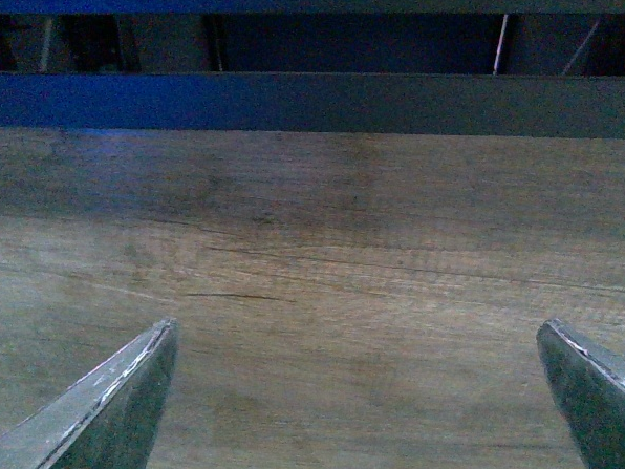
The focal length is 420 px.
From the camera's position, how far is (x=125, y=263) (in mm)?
298

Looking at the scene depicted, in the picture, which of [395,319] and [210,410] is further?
[210,410]

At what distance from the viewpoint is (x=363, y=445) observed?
362mm

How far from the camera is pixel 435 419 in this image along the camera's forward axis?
334 mm

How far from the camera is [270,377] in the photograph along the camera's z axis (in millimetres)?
335

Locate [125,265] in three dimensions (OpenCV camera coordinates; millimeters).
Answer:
(-133, 23, 299)

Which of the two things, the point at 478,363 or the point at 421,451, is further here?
the point at 421,451

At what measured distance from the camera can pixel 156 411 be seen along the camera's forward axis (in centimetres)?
9.0

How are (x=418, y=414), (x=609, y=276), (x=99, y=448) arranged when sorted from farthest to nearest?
1. (x=418, y=414)
2. (x=609, y=276)
3. (x=99, y=448)

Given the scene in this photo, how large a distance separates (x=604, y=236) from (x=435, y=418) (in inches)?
7.39

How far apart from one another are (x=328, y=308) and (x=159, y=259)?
0.123 m

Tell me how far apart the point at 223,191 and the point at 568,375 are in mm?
216

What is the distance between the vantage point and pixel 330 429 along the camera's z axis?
1.173ft

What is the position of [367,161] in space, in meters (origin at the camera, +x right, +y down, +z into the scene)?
(0.032, -0.043, 0.244)

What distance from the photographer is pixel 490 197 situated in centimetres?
24.5

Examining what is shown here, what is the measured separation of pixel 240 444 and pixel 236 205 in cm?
24.1

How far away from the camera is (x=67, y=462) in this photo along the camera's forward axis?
6.4 cm

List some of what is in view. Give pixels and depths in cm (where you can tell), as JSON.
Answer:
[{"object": "dark rail", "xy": [321, 103]}, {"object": "wood panel", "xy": [331, 288], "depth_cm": 28.6}]
